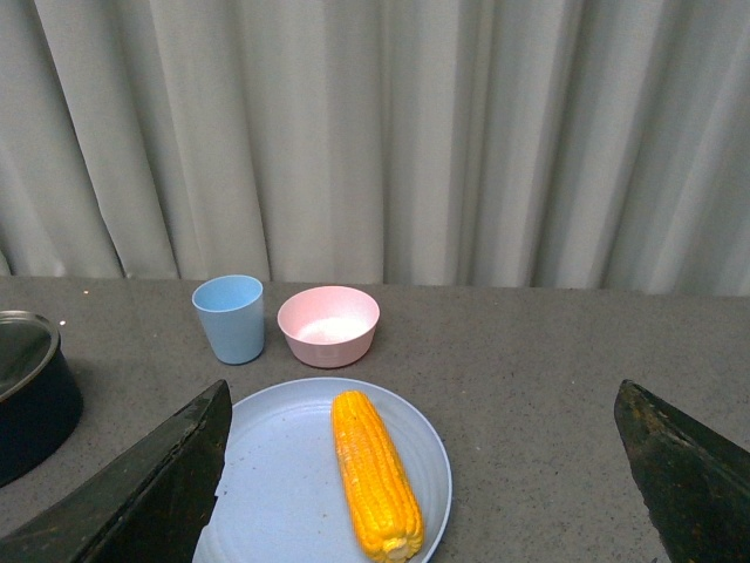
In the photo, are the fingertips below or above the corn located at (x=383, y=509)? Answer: above
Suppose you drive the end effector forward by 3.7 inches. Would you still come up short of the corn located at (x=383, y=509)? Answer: yes
